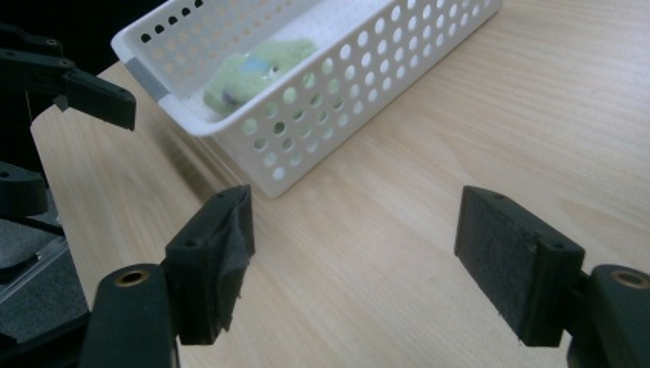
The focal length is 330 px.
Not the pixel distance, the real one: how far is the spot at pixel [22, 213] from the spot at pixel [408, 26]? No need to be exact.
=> My estimate is 24 cm.
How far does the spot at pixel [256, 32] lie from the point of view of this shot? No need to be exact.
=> 37 cm.
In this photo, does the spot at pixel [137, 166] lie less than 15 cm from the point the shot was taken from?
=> no
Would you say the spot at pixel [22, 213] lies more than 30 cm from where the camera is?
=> no
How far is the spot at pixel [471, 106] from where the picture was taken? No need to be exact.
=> The spot at pixel [471, 106] sits about 24 cm away.
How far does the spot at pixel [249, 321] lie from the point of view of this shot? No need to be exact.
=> 20 cm.
